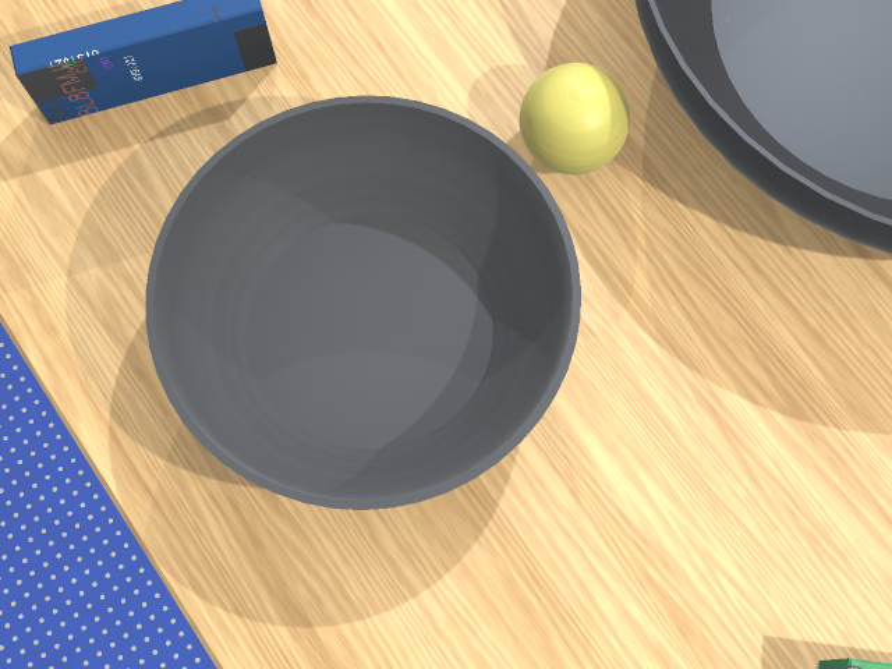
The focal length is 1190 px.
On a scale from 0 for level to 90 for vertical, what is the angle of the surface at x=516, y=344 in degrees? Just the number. 48
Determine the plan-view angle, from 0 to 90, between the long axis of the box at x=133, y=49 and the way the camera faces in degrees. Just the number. 73
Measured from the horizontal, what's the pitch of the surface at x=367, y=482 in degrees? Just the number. 55
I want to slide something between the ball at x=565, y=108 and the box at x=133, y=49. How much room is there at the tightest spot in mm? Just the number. 104
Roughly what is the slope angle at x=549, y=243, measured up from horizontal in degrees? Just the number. 72
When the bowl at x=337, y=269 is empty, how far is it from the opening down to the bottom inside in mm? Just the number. 45
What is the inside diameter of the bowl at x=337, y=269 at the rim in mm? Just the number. 145
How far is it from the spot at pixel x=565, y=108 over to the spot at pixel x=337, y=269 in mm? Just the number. 106
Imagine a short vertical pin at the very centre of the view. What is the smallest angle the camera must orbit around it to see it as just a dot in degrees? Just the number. 17
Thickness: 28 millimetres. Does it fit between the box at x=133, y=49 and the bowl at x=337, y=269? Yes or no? yes
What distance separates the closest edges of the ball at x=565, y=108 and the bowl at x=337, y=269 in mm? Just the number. 21
